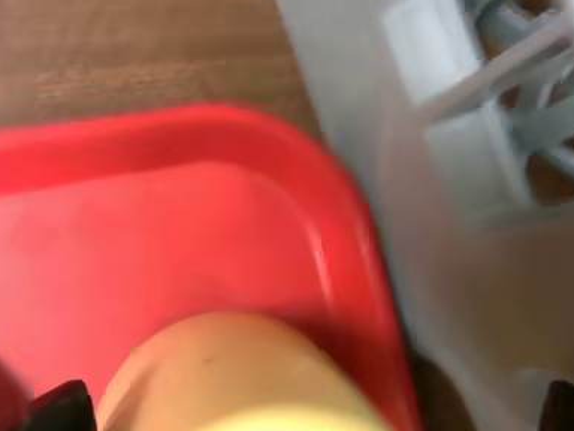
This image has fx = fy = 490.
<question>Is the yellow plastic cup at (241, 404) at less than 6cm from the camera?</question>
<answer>No.</answer>
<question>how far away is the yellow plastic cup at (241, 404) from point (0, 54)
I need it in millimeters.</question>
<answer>About 134mm.</answer>
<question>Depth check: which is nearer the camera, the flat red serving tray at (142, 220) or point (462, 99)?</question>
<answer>Point (462, 99).</answer>
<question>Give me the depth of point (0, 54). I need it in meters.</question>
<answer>About 0.152m.</answer>
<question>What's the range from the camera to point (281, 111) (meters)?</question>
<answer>About 0.168m.</answer>
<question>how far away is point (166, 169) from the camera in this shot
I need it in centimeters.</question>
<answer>About 15.4cm.</answer>
